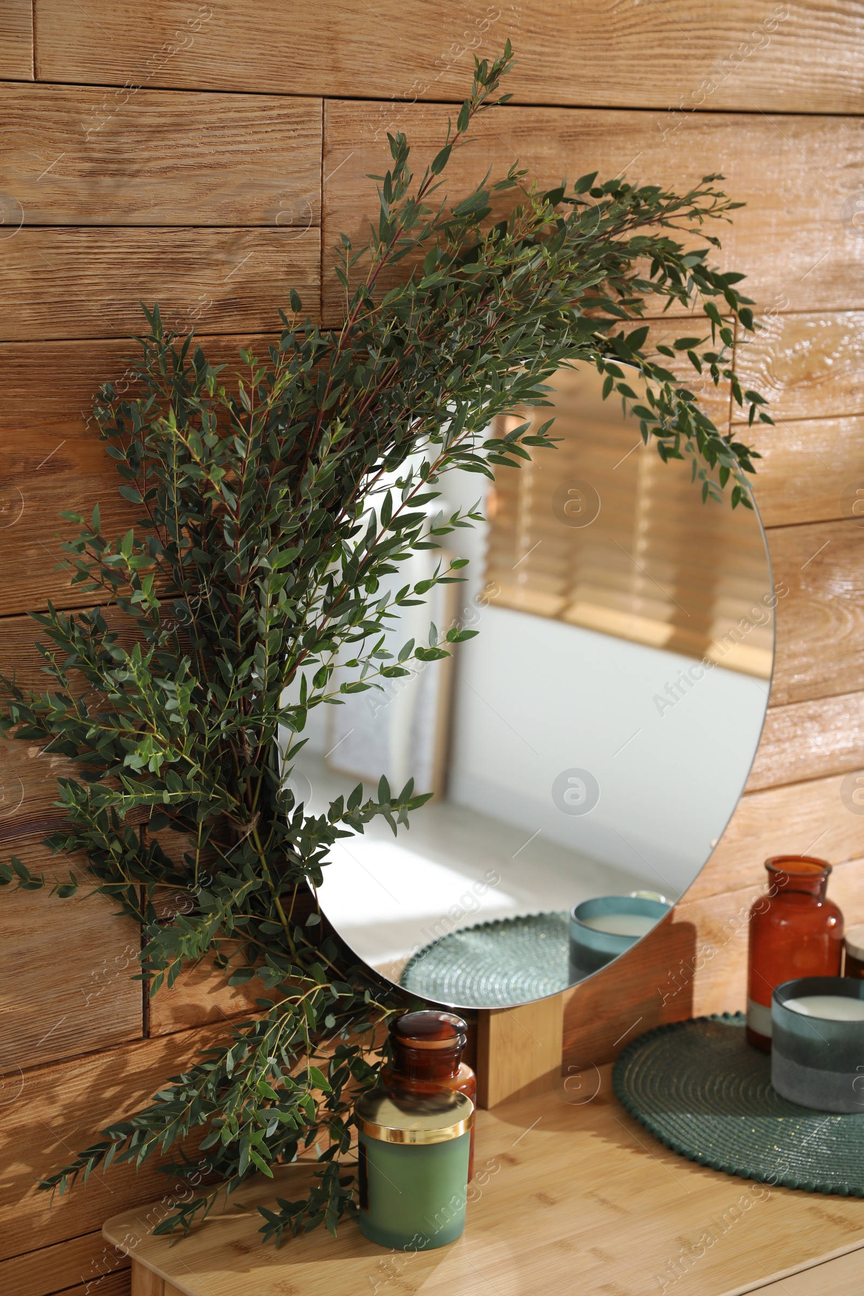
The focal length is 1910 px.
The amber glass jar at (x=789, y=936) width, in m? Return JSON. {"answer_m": 0.07}
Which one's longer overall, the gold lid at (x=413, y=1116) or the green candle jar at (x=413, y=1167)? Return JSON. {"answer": "green candle jar"}
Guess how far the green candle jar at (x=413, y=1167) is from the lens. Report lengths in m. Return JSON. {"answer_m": 1.18}
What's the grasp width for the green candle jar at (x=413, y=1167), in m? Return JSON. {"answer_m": 0.07}
